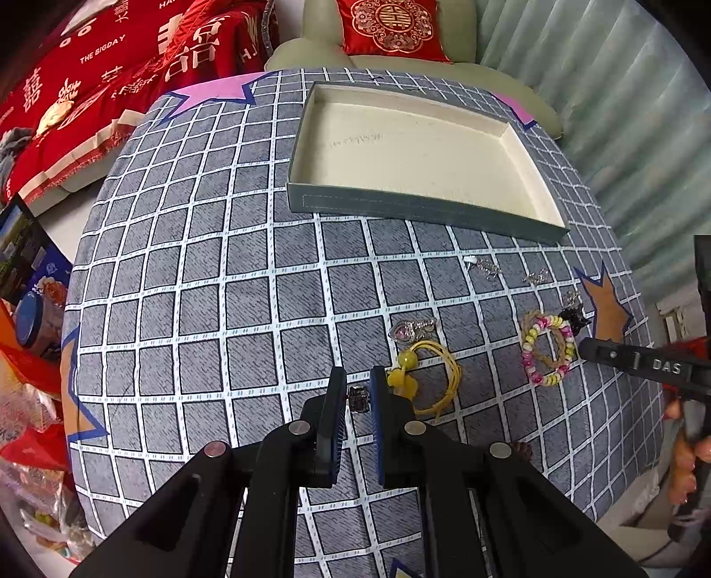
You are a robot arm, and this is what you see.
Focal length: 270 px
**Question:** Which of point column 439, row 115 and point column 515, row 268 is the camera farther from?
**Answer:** point column 439, row 115

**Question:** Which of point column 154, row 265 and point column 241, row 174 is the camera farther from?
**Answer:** point column 241, row 174

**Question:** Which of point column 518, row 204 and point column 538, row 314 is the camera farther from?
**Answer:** point column 518, row 204

